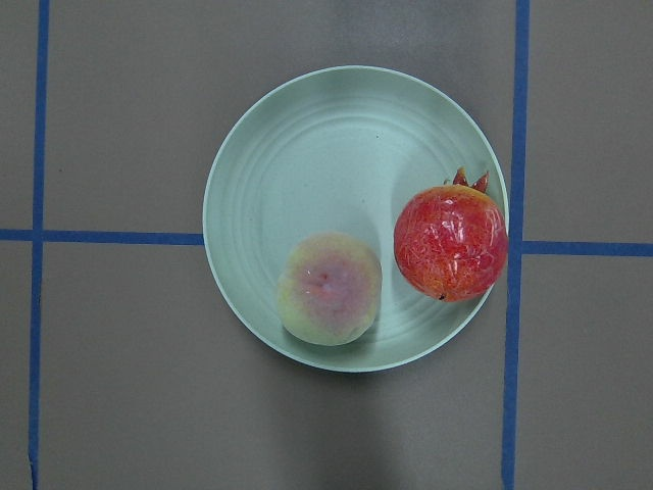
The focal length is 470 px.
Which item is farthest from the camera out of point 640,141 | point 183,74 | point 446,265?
point 183,74

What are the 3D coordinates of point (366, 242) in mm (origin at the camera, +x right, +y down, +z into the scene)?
(32, -1, 376)

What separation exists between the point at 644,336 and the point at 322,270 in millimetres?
255

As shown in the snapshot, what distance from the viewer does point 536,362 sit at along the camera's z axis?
36.7 cm

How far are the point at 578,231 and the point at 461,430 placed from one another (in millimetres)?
180

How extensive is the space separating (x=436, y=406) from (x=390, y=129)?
22.4 centimetres

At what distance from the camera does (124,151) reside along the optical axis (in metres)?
0.403

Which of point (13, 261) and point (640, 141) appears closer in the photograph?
point (640, 141)

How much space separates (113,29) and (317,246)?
26.9 centimetres

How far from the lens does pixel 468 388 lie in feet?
1.225

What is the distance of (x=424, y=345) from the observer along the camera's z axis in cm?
35.2

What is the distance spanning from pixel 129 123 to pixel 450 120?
0.267 metres

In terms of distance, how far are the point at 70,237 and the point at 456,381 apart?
1.144 feet

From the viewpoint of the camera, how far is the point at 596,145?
1.178 ft

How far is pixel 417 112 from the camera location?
36.1cm

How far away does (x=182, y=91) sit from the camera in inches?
15.60

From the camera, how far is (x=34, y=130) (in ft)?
1.355

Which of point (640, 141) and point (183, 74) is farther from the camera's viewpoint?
point (183, 74)

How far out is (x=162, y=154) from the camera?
1.311 ft

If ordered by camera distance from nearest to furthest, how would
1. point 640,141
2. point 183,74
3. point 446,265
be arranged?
point 446,265 → point 640,141 → point 183,74

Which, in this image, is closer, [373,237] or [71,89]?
[373,237]

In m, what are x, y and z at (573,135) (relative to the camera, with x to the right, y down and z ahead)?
(0.190, -0.083, 0.361)

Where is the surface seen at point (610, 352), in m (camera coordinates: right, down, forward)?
(0.218, 0.084, 0.361)
